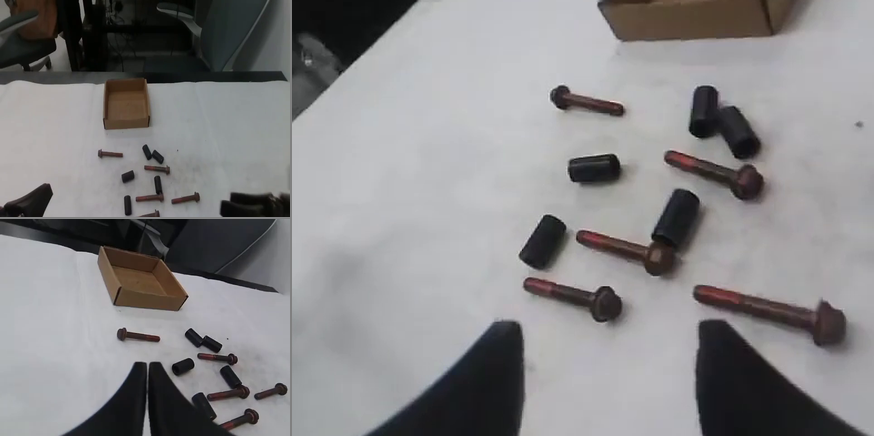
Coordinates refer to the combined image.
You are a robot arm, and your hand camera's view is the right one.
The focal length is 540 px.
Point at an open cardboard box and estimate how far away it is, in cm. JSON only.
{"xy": [704, 0], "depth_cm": 39.9}
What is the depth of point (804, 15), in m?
0.39
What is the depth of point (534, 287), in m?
0.34
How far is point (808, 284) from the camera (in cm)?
26.6
